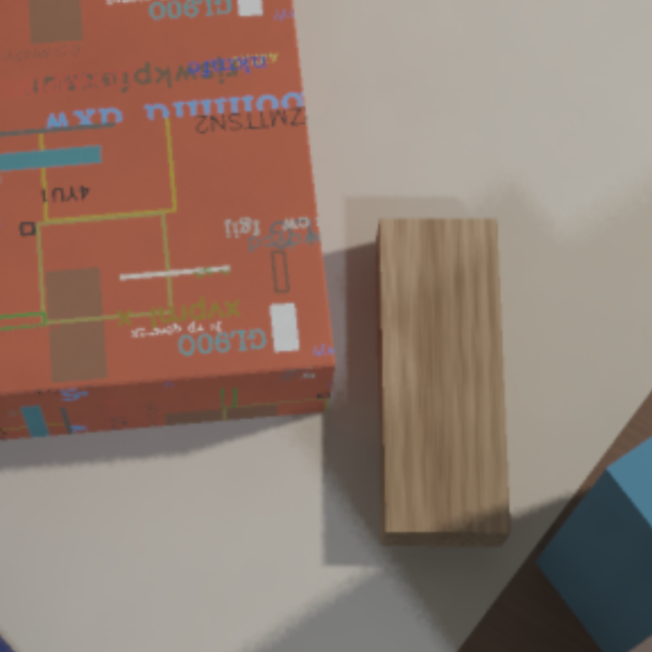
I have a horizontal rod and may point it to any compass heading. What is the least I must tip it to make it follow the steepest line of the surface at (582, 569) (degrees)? 90
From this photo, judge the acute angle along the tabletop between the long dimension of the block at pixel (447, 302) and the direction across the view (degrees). 89
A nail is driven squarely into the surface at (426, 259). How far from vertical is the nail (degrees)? 0
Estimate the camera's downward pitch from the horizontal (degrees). 70
